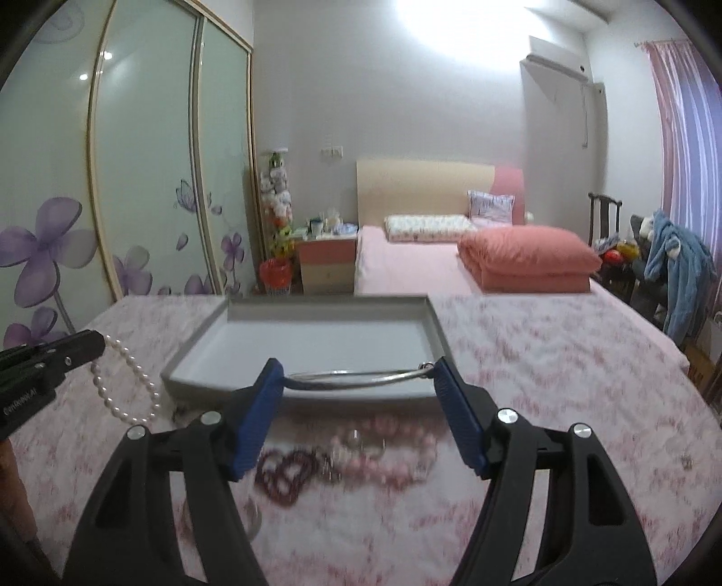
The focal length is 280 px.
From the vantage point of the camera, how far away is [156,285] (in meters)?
1.065

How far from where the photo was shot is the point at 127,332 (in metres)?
0.384

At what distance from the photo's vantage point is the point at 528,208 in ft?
7.052

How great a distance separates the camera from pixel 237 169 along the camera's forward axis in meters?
1.819

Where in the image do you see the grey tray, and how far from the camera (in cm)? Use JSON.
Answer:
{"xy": [432, 325], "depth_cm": 36.6}

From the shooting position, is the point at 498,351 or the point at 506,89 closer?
the point at 498,351

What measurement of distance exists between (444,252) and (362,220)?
82.0 centimetres

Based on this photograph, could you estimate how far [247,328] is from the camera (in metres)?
0.399

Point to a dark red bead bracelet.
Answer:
(284, 473)

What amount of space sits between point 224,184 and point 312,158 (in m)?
0.779

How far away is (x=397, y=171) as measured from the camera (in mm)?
2059

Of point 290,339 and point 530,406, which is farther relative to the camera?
point 290,339

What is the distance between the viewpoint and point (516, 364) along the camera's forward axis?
0.298 m

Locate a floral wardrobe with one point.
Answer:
[54,225]

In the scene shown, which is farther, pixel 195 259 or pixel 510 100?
pixel 510 100

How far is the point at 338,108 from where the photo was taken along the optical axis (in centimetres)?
190.0

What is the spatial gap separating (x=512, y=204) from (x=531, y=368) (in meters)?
2.256

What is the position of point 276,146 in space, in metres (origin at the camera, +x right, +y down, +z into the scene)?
(-0.698, -1.243, 2.029)

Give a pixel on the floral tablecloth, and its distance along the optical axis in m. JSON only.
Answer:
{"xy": [541, 360], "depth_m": 0.298}

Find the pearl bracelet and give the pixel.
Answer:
(131, 383)

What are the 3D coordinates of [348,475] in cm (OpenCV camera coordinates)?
(-0.9, 14.7, 19.0)

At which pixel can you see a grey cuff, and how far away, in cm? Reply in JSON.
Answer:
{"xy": [253, 518], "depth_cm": 14.8}

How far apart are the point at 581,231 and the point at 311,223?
2.740 metres
